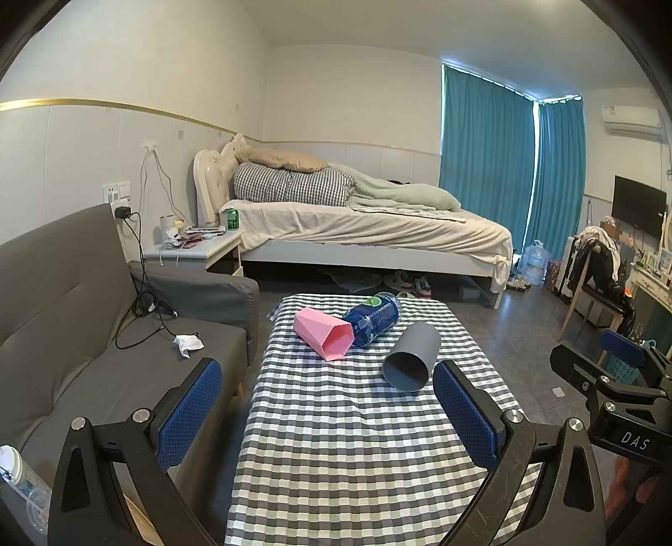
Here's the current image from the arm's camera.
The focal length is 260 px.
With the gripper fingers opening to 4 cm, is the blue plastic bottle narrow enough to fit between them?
Nope.

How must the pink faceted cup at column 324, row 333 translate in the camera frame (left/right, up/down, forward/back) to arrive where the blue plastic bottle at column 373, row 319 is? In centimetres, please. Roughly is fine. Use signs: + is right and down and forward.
8, -2, 4

